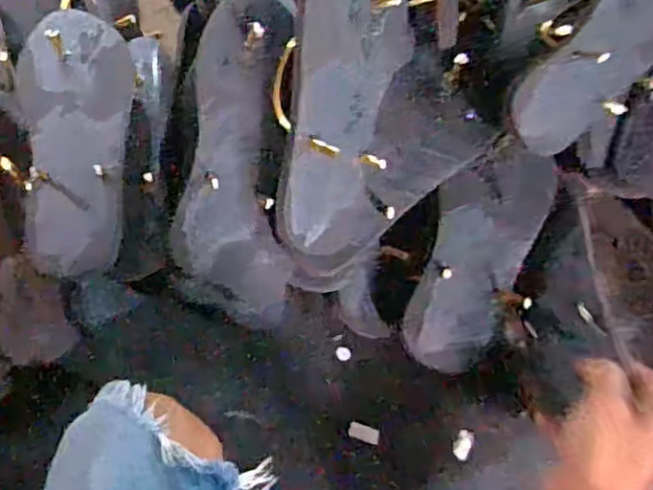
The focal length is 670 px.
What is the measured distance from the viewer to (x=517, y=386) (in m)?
0.593

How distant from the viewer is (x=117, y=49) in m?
0.548

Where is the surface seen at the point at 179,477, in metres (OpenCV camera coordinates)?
(-0.097, 0.150, 0.434)

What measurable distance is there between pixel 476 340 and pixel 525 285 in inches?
2.42

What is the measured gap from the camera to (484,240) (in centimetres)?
59.0

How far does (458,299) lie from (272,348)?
0.546 feet

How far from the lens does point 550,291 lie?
57.7 cm

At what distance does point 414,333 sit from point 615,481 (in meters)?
0.184

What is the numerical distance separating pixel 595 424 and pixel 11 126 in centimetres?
53.2

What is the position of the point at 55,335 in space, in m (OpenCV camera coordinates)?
(-0.245, 0.082, 0.575)

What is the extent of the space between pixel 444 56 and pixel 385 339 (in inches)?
9.88

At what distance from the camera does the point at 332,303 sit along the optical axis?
2.017ft

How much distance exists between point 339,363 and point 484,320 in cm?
12.8

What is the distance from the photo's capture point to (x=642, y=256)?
28.91 inches

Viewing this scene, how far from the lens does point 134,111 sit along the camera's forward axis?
0.550m

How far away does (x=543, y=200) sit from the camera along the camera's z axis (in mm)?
589

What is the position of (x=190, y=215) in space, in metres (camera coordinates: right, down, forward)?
(-0.123, -0.026, 0.581)

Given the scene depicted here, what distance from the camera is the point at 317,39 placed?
0.553m
